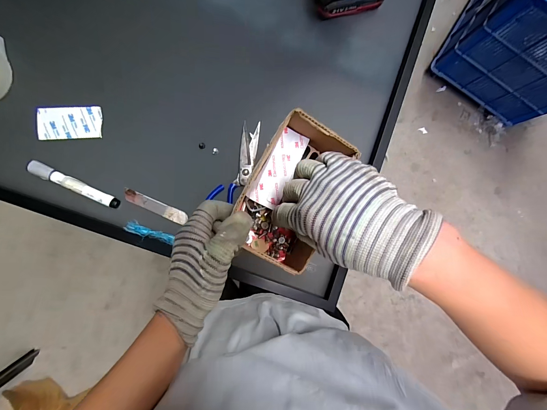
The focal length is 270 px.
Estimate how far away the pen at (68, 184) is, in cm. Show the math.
Edge pixels: (27, 164), (119, 206)
Actual size across the line of sight ≈ 15.0 cm
Size in the image = √((119 − 27)² + (206 − 164)²) = 101 px
Distance = focal length × actual size / size in the image = 270 × 15.0 / 101 = 40.1 cm
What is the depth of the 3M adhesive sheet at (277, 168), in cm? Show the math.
Edge pixels: (297, 132), (258, 203)
Actual size across the line of sight ≈ 9.0 cm
Size in the image = √((297 − 258)² + (203 − 132)²) = 81 px
Distance = focal length × actual size / size in the image = 270 × 9.0 / 81 = 30.0 cm
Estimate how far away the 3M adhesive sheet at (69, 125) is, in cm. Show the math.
Edge pixels: (36, 124), (102, 122)
Actual size across the line of sight ≈ 10.2 cm
Size in the image = √((102 − 36)² + (124 − 122)²) = 66 px
Distance = focal length × actual size / size in the image = 270 × 10.2 / 66 = 41.7 cm
